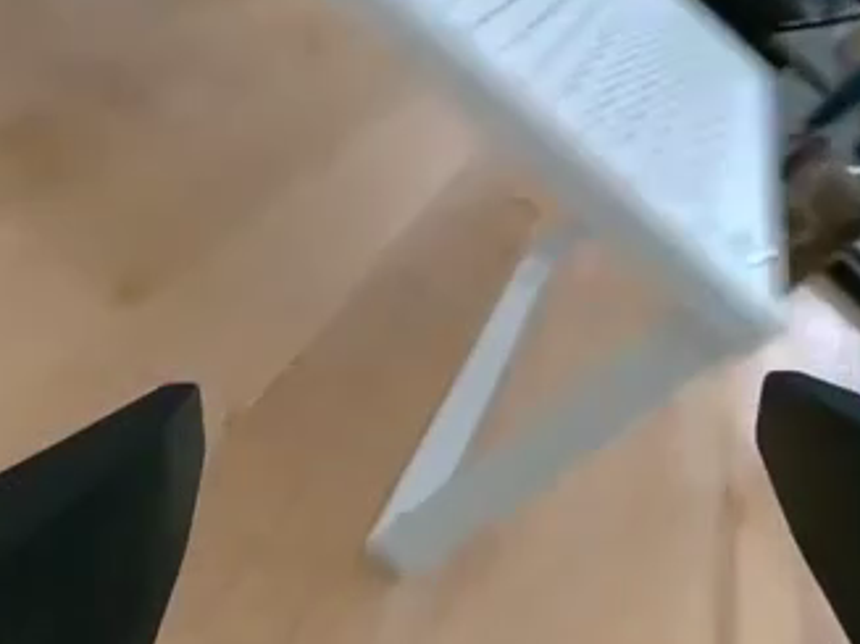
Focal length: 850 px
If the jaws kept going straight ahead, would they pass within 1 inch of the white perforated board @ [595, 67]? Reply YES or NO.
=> NO
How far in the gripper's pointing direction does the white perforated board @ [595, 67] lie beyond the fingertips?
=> 0.12 meters
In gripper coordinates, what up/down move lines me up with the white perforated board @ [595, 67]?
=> up 0.03 meters
